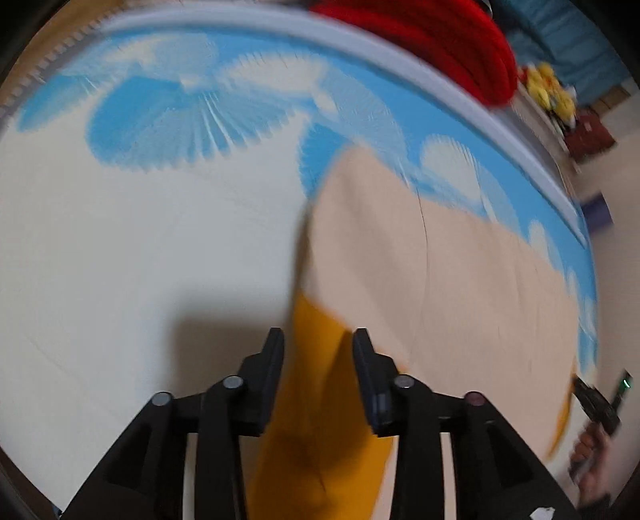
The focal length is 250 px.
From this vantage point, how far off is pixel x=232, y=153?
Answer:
187 mm
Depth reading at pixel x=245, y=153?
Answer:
191 mm
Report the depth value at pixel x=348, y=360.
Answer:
123 mm
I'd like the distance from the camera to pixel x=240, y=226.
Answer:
172 mm
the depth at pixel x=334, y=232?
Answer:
173 mm
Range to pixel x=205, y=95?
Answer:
198 mm
